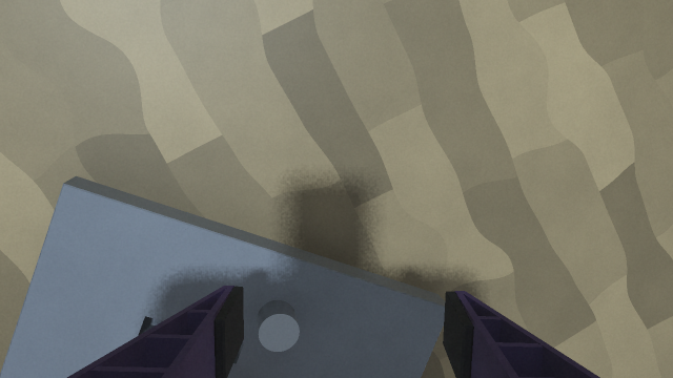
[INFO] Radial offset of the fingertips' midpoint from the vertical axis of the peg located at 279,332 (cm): 3.4
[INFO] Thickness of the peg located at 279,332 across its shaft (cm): 1.5
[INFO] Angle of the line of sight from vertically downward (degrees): 15
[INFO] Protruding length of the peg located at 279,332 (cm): 1.3
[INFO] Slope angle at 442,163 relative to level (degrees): 0
